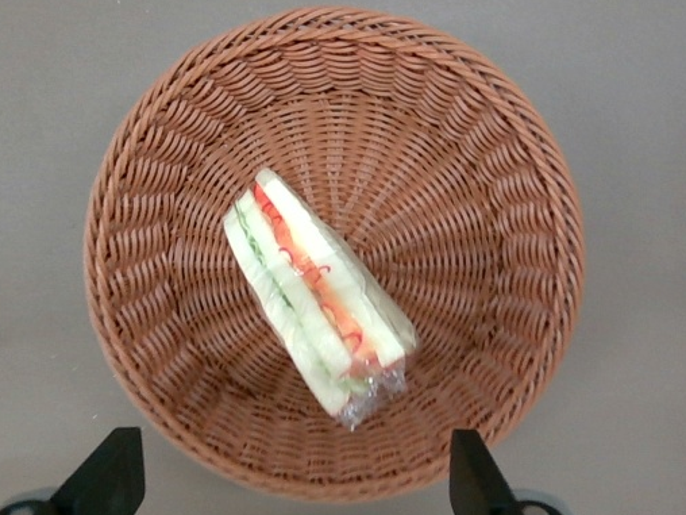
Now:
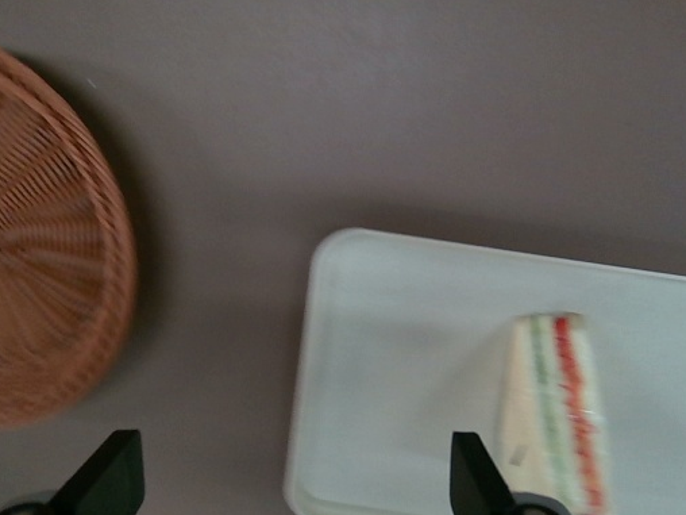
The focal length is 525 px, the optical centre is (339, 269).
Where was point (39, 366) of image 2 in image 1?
[452, 393]
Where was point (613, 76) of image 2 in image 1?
out of view
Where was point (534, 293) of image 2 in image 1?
out of view
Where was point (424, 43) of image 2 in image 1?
out of view
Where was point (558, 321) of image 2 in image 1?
out of view
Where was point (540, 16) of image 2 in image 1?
out of view
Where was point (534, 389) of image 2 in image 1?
out of view
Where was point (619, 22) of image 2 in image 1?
out of view
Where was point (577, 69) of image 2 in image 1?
out of view
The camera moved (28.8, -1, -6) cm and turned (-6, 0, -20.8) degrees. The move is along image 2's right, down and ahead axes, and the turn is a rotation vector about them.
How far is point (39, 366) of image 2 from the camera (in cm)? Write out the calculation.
In image 1: (452, 393)
Lens distortion: small
Without the rotation = (452, 393) rotated by (6, 0, 20.8) degrees = (409, 368)
Shift in x = 409 − 39 = 370 px
Pixels from centre = 409 − 339 = 70 px
Depth = (focal length × move right − pixels from centre × move ahead) / shift = (525 × 28.8 − 70 × (-6)) / 370 = (15120 − (-420)) / 370 = 15540 / 370 = 42.0 cm
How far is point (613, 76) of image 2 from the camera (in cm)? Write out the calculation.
In image 1: out of view, so can't triangulate
Depth by eye ≈ 34.7 cm
